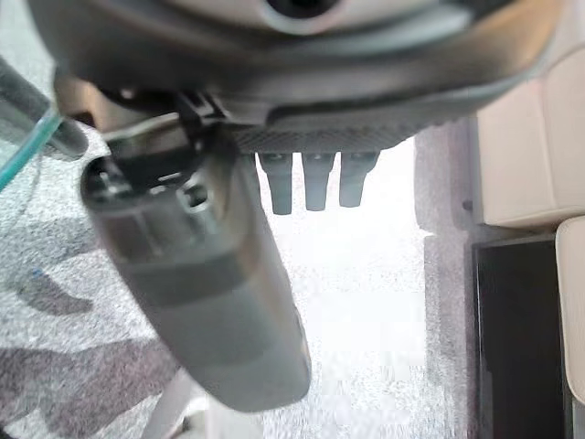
- Compute the depth of the spot at pixel 169,336 in camera coordinates. Use centimetres. Round it. Don't use digits.
- seven centimetres
- Compute the depth of the spot at pixel 259,394 in camera coordinates. Use centimetres. Round it. Don't use digits.
- nine centimetres
- Compute the depth of the spot at pixel 286,287 in camera coordinates. Use centimetres. Round it. Don't use digits.
- eight centimetres
- Compute the depth of the spot at pixel 89,299 in camera coordinates. Use centimetres. Round it. Don't use digits.
- forty-four centimetres
- Compute the depth of the spot at pixel 262,251 in camera coordinates. Use centimetres. Round it. Don't use digits.
- seven centimetres
